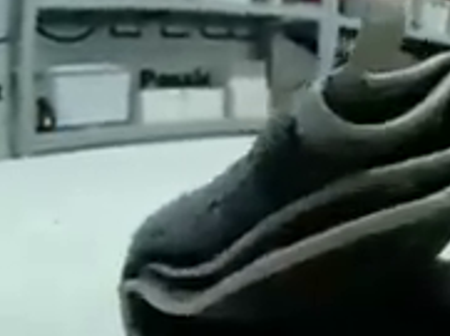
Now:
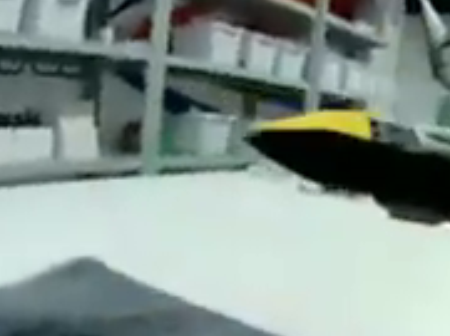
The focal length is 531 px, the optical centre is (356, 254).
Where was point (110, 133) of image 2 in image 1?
[283, 92]
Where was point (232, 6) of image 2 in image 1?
out of view
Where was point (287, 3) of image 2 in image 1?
out of view
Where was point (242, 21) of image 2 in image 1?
out of view
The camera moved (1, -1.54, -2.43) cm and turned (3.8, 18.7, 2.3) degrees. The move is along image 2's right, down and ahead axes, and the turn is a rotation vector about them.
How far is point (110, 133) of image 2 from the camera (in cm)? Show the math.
Match in image 1: (283, 92)
Lens distortion: too large to triangulate
Depth by eye ~ 292.6 cm
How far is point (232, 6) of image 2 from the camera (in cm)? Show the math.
Match in image 1: out of view, so can't triangulate
Depth by eye ~ 345.2 cm
